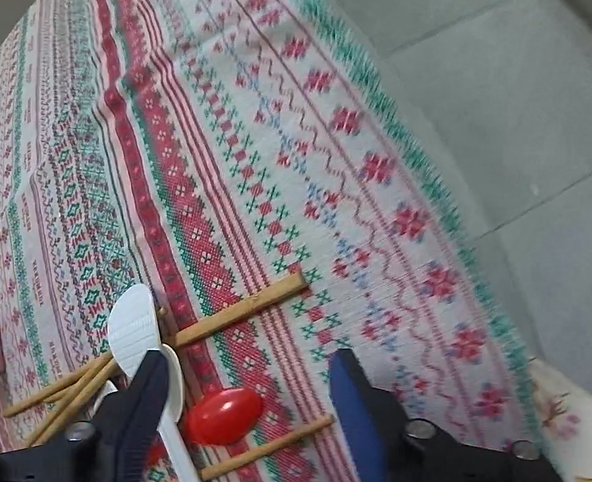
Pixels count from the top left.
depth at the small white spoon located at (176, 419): 17.8 cm
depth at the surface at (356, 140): 17.4 cm
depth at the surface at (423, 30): 50.5 cm
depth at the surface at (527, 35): 44.0 cm
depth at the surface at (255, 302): 18.0 cm
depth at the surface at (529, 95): 43.3 cm
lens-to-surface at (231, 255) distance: 19.1 cm
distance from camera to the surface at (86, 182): 24.6 cm
